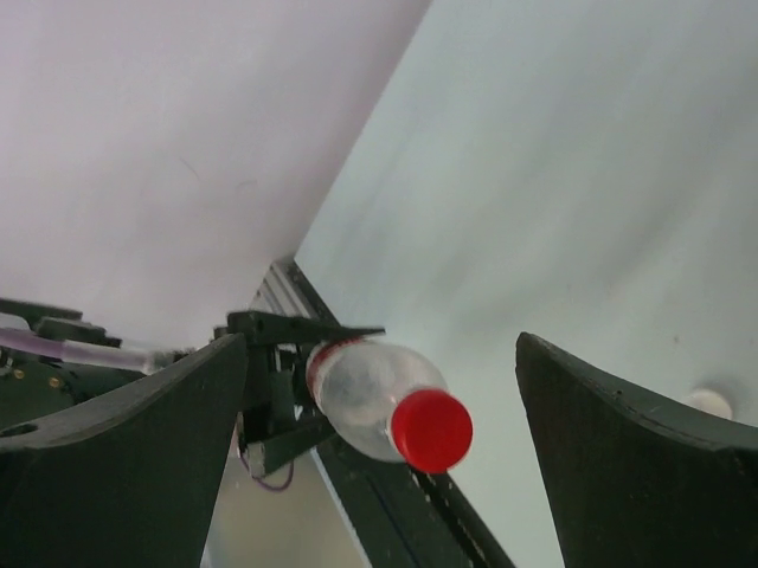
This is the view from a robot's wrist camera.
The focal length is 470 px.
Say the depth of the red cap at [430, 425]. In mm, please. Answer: 182 mm
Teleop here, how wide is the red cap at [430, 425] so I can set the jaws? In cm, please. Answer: 3.3 cm
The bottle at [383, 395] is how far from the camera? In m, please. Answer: 0.238 m
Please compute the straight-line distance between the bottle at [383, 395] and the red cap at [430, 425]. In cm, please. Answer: 5.9 cm
